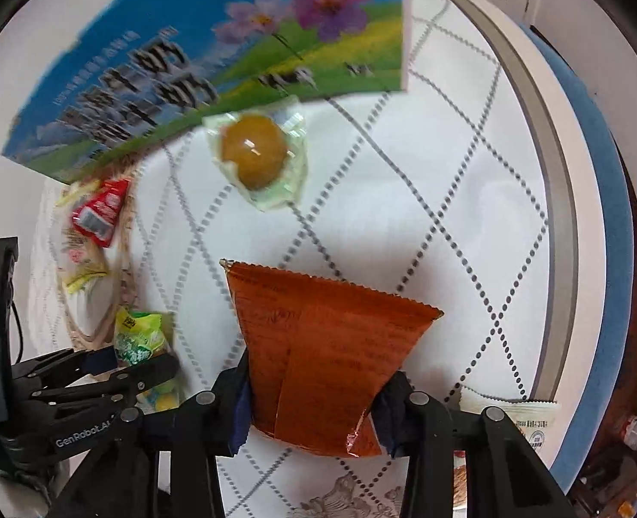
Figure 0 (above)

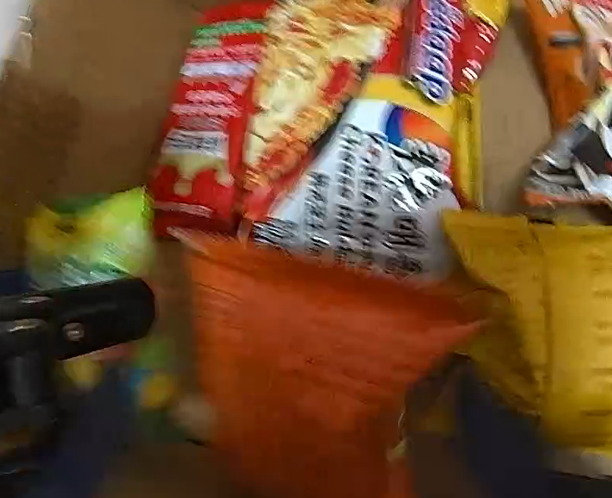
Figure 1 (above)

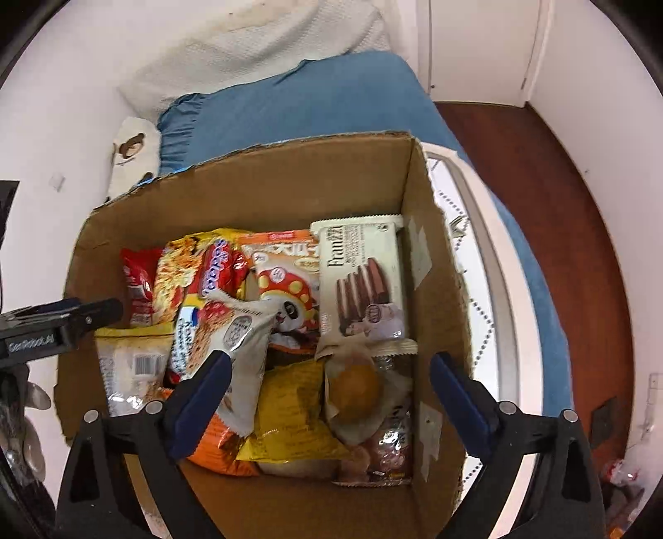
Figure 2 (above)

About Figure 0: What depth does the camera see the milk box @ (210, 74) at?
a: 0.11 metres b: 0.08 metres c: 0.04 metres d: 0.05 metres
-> a
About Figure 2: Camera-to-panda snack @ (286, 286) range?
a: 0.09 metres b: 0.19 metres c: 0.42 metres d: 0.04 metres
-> b
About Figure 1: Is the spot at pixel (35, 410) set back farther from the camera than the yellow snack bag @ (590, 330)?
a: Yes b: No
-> b
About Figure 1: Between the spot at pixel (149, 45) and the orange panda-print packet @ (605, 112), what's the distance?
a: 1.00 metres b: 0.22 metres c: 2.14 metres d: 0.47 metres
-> b
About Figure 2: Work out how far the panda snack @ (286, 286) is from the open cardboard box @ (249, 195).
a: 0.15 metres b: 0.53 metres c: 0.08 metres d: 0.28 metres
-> c
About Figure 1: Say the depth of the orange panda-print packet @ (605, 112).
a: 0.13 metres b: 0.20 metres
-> a
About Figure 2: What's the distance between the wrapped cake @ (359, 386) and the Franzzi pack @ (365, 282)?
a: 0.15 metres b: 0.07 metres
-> b
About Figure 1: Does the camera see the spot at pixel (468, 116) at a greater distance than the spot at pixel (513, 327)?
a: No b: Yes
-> b
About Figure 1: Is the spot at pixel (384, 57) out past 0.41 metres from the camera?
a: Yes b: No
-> b
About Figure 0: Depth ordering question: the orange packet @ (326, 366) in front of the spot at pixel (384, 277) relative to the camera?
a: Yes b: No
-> a
